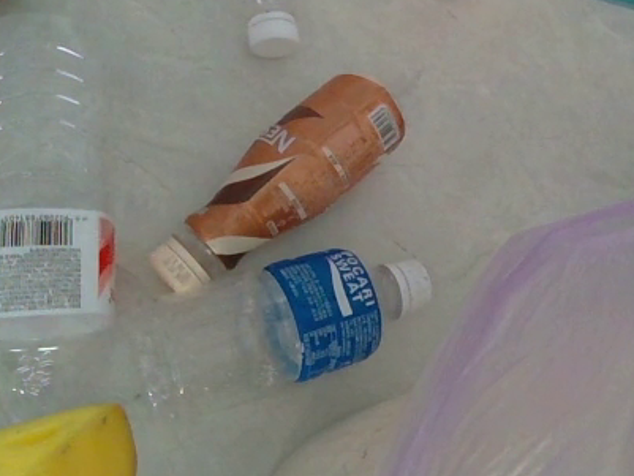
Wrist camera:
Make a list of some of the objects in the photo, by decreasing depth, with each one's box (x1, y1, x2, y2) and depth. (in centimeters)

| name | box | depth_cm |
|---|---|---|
| brown bottle | [150, 74, 405, 293] | 34.8 |
| clear plastic bottle | [115, 250, 432, 414] | 34.7 |

